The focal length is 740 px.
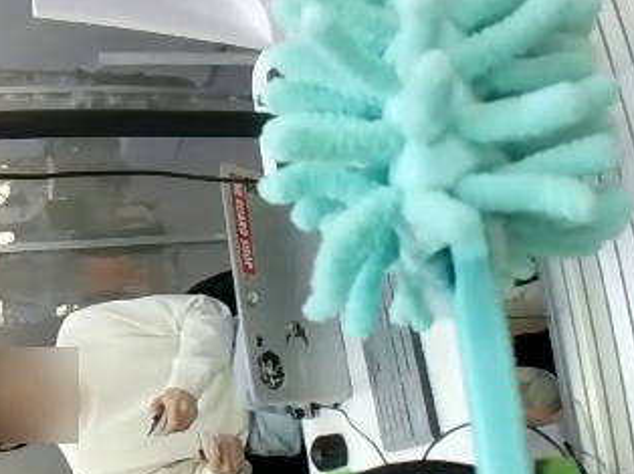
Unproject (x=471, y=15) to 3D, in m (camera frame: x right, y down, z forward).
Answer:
(0.028, -0.042, 0.131)

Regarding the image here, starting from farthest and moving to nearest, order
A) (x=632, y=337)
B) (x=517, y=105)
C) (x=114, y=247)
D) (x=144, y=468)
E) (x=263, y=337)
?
(x=114, y=247) > (x=144, y=468) > (x=263, y=337) > (x=632, y=337) > (x=517, y=105)

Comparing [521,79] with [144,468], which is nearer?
[521,79]

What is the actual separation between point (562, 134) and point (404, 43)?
0.033 metres

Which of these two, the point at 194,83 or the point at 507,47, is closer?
the point at 507,47

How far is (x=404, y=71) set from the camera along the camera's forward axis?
12.7 centimetres

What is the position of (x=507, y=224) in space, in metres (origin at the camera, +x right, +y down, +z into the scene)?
(0.034, -0.003, 0.130)

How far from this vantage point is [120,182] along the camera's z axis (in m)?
2.716

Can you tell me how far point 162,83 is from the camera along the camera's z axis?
2.997 metres

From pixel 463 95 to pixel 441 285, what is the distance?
35mm

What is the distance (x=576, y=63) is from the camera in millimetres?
131

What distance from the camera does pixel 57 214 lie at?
259.0 centimetres

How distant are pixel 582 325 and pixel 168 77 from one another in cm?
257.0

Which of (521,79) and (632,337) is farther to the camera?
(632,337)

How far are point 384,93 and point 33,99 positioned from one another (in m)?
2.934

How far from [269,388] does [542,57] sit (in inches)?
33.15

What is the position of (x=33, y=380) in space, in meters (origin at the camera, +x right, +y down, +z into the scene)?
(-0.538, 0.261, 1.299)

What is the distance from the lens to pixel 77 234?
260.2 cm

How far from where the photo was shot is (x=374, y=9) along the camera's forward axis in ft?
0.441

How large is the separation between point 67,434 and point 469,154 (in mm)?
1342

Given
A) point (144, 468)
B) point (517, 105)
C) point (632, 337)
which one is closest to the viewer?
point (517, 105)

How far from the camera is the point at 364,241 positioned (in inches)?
5.33

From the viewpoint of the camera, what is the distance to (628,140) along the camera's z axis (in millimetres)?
680
